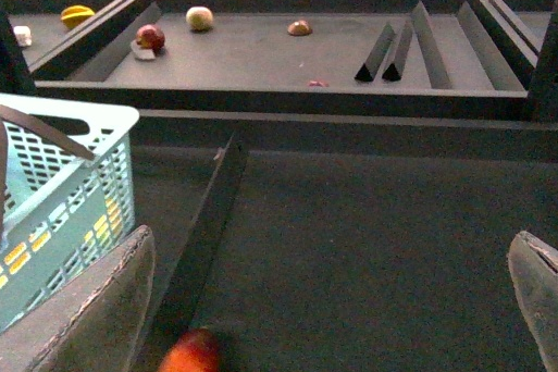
Tell me the gap between the fingertips and the basket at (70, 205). I need it in cm. Digits only.
=> 43.6
